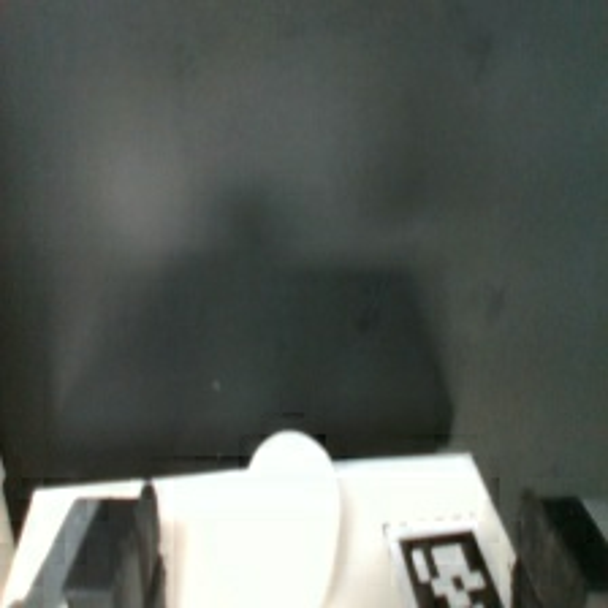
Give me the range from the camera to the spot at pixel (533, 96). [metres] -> approximately 0.103 metres
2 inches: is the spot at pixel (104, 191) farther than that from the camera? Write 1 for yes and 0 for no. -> 1
